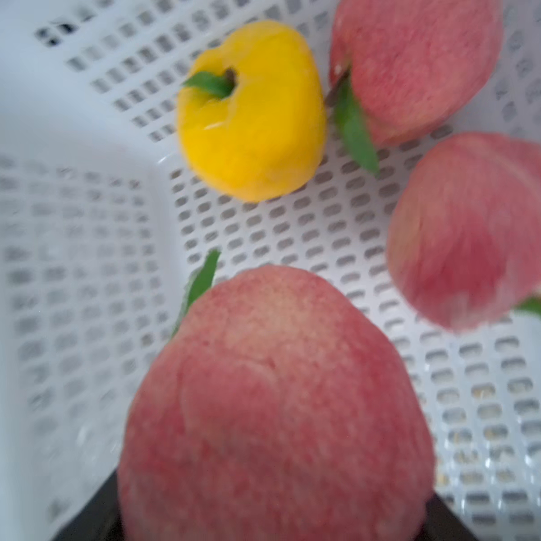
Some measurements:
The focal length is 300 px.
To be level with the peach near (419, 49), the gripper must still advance 7.6 centimetres.
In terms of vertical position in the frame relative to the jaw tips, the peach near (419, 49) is further up.
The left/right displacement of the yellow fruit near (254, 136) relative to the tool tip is 0.7 centimetres left.
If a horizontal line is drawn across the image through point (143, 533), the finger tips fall above it.
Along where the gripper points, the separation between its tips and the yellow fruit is 8.3 centimetres.
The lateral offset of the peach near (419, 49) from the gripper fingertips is 5.8 centimetres right.
